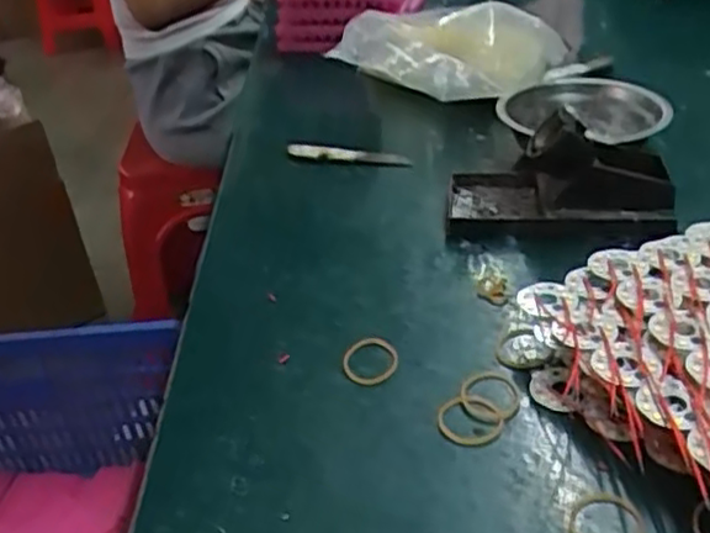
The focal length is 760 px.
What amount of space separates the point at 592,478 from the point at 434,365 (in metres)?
0.10

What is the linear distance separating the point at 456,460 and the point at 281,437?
0.09 m

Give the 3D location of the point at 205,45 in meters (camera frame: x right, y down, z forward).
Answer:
(-0.210, -0.310, 1.071)

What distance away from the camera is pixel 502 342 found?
42.0cm

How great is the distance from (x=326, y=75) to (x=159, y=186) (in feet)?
1.56

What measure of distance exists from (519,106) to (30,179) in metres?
1.07

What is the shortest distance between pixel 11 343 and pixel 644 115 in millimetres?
930

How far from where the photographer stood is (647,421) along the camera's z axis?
1.084 ft

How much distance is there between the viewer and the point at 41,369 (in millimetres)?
1126

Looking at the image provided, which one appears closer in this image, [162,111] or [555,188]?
[555,188]

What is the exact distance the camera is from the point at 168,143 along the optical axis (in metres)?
1.19

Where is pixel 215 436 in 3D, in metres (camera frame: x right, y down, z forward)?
(-0.070, 0.085, 0.381)

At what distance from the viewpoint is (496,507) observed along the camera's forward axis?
332 millimetres

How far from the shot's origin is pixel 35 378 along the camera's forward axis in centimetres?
112.8

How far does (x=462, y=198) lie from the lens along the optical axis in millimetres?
544

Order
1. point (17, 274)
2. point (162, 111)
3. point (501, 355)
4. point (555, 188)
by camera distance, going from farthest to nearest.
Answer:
point (17, 274)
point (162, 111)
point (555, 188)
point (501, 355)

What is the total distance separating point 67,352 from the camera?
3.678 ft

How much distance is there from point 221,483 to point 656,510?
0.636 feet

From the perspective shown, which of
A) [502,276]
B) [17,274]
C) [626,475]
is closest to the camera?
[626,475]

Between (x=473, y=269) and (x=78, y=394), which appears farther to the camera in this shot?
(x=78, y=394)

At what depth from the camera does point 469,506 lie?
0.33 m

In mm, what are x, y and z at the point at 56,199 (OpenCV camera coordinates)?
(-557, -125, 1426)

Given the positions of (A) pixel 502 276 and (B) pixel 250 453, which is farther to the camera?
(A) pixel 502 276
